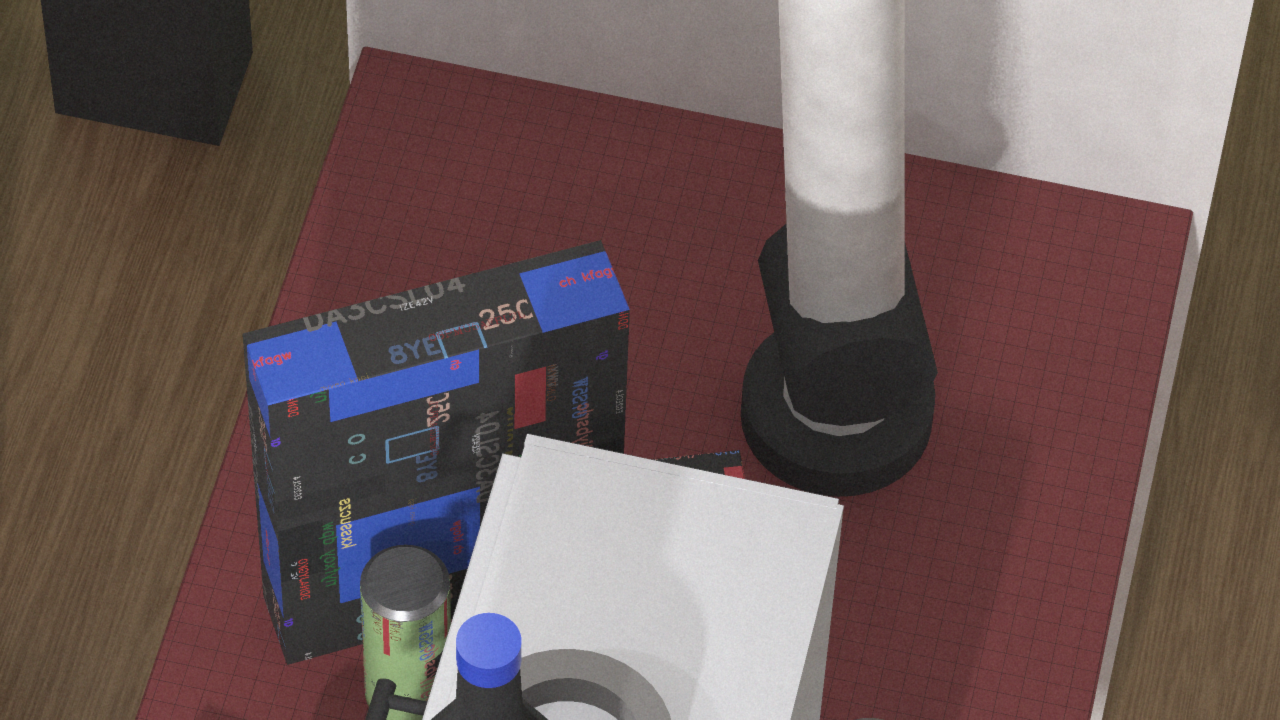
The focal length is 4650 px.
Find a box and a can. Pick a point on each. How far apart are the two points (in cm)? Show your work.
Box: at (418, 423), depth ~ 269.1 cm
Can: at (404, 621), depth ~ 272.9 cm
Offset across the image ~ 11.7 cm
Depth offset = 272.9 - 269.1 = 3.8 cm
Total distance = sqrt(offset across the image**2 + depth offset**2) = sqrt(11.7**2 + 3.8**2) = 12.3 cm
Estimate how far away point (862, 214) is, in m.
2.731
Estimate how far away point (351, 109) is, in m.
3.105
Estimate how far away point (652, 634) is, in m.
2.481
